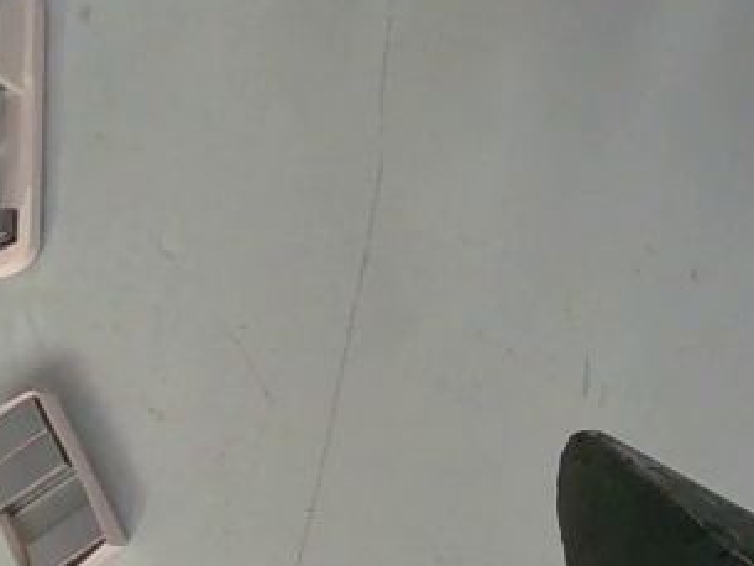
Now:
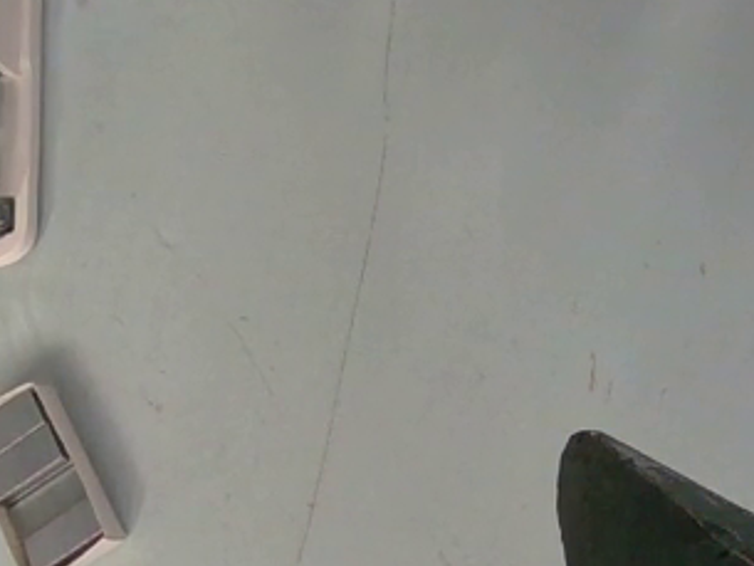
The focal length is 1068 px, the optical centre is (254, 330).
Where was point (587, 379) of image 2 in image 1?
[581, 384]
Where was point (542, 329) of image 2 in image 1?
[537, 336]
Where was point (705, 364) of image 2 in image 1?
[697, 369]
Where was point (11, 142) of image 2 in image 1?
[14, 154]
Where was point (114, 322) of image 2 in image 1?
[116, 331]
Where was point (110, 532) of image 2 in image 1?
[111, 538]
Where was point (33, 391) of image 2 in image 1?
[36, 399]
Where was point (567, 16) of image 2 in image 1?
[560, 29]
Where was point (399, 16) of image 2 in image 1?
[395, 29]
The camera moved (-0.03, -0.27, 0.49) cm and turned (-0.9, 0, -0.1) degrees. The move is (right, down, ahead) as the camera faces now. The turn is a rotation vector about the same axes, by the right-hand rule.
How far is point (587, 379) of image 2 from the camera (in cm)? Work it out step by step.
Match in image 1: (581, 384)
Lens distortion: small
Corrected for the turn = (581, 384) rotated by (0.9, 0, 0.1) degrees = (581, 368)
Shift in y = 368 - 379 = -11 px
Pixels from centre = 368 - 330 = 38 px
Depth = (focal length · move down - pixels from centre · move ahead) / shift = (1068 · (-0.27) - 38 · 0.49) / (-11) = (-288.36 - 18.62) / (-11) = -306.98 / (-11) = 27.9 cm
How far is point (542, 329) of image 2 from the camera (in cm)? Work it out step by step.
Match in image 1: (537, 336)
Lens distortion: small
Corrected for the turn = (537, 336) rotated by (0.9, 0, 0.1) degrees = (537, 320)
Shift in y = 320 - 329 = -9 px, too small to triangulate
Estimated depth ≈ 28.5 cm
